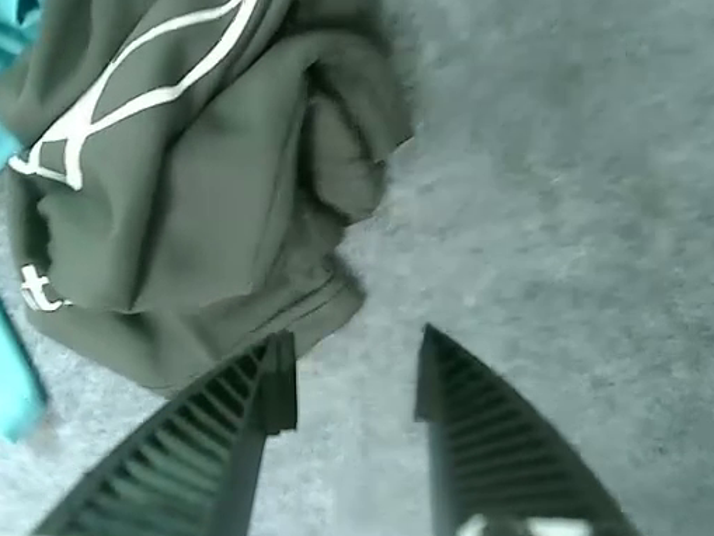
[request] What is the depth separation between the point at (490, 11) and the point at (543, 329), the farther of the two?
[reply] 3.5 cm
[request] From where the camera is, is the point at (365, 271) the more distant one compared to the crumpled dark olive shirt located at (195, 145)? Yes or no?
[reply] yes
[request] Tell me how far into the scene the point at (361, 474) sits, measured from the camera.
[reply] 23.9 cm
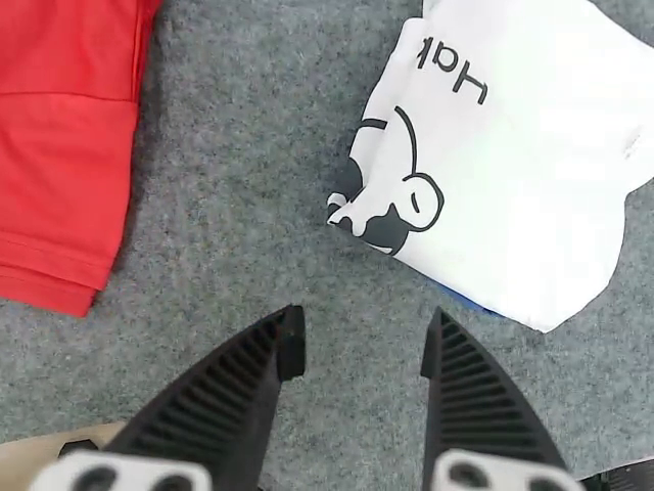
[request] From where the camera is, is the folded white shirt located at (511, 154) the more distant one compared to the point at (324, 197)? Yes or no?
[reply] no
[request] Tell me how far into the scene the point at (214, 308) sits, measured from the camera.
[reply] 25.8 cm
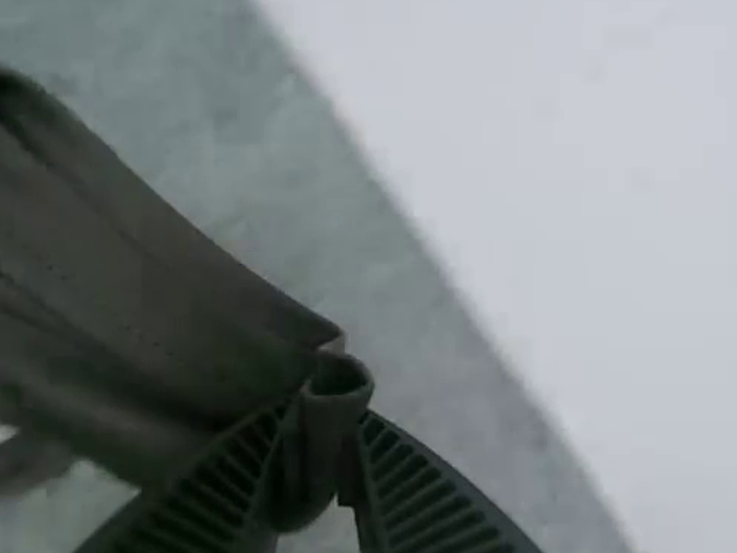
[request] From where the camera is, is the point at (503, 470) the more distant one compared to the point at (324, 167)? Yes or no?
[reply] yes
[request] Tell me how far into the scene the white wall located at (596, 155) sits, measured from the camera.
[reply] 25.2 cm
